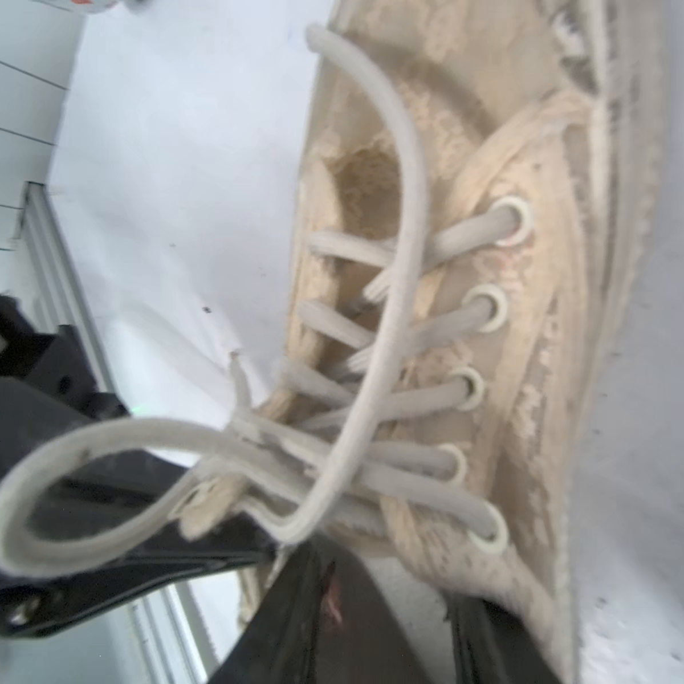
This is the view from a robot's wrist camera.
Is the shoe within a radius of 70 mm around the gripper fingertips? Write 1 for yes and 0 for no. 0
